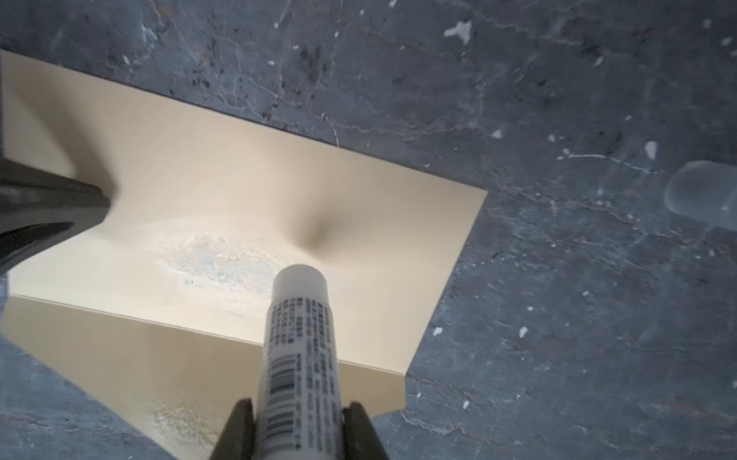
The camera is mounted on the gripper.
Along the viewing direction, how far away is the glue stick at (300, 330)?
106 mm or so.

Depth of the point at (241, 80) from the viewer?
Depth: 135 mm.

From where this photo was taken, how far away is the point at (309, 401)?
Looks like 87 mm.

Distance of the point at (483, 193) from camera < 93 mm? Reply YES or NO.
NO

Would you say the point at (11, 210) or the point at (446, 47) is farther from the camera?
The point at (446, 47) is the more distant one.

What is the depth value of the point at (341, 177)?
160 mm from the camera.

I want to know how far the point at (11, 210) is from the glue stick at (300, 330).
~103 mm

